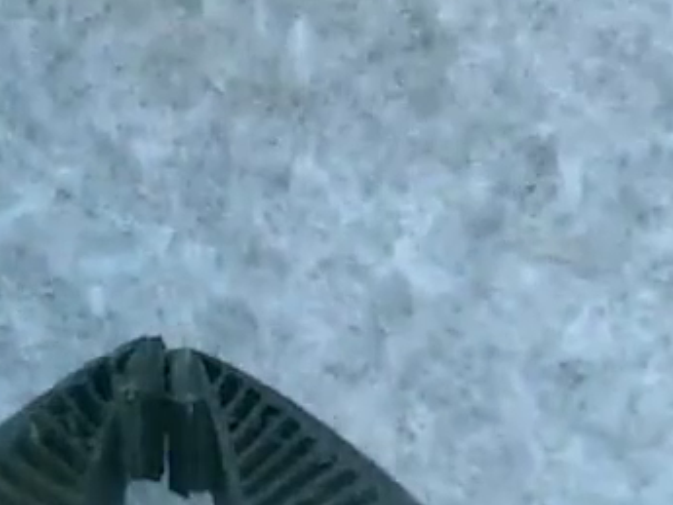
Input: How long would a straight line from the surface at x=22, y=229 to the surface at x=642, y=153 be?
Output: 0.10 m.
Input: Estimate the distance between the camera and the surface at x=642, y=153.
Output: 0.14 m.
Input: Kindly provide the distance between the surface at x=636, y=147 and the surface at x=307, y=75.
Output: 0.05 m.
